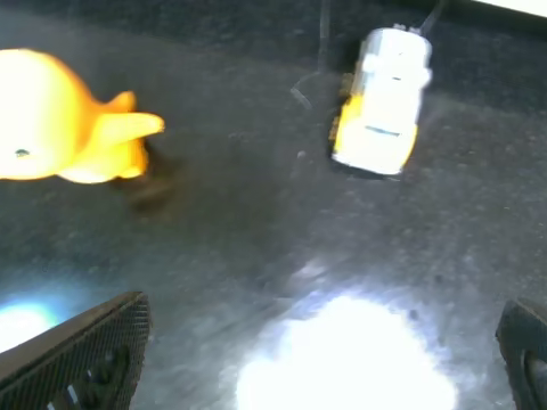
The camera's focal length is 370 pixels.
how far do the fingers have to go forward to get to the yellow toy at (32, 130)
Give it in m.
The approach depth from the fingertips to the yellow toy at (32, 130) is about 0.107 metres.
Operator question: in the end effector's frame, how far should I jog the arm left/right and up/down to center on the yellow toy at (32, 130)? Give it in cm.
The in-plane displacement from the gripper axis to the yellow toy at (32, 130) amounts to 14.7 centimetres to the left and 2.5 centimetres up.
